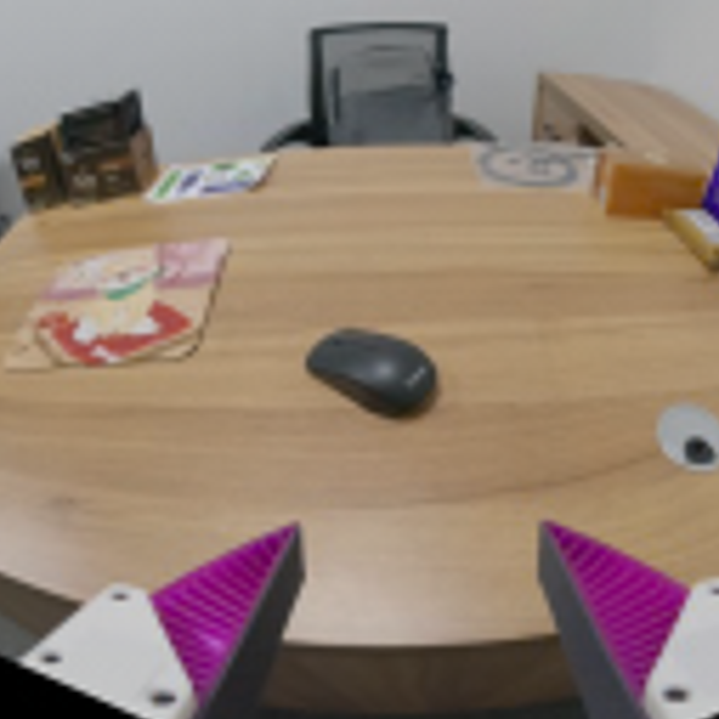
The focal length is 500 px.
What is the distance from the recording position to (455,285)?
1.584 ft

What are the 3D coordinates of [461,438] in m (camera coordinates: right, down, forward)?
(0.073, 0.058, 0.351)

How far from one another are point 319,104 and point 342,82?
139mm

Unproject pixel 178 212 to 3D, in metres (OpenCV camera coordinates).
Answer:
(-0.265, -0.206, 0.658)

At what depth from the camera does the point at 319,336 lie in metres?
0.44

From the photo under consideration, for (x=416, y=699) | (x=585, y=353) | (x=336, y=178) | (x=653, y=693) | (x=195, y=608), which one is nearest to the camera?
(x=653, y=693)

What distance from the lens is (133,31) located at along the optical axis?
58.88 inches

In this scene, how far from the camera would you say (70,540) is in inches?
11.88

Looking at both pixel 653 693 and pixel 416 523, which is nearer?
pixel 653 693

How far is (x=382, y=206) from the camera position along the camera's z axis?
61.5 centimetres

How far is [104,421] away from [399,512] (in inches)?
10.23

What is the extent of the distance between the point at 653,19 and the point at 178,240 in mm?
1733

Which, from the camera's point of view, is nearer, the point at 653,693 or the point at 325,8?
the point at 653,693

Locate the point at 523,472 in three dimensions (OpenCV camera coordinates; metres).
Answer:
(0.112, 0.079, 0.324)

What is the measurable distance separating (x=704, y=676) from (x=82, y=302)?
0.61 m

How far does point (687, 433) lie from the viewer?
0.33m

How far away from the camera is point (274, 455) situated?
352mm

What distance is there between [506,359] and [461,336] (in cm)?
4.6

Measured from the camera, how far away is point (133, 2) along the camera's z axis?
140.7cm

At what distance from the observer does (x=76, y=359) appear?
1.445 ft

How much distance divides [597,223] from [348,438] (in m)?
0.43

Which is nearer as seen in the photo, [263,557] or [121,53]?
[263,557]

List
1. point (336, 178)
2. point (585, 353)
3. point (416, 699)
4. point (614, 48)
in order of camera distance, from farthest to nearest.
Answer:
point (614, 48) → point (336, 178) → point (416, 699) → point (585, 353)
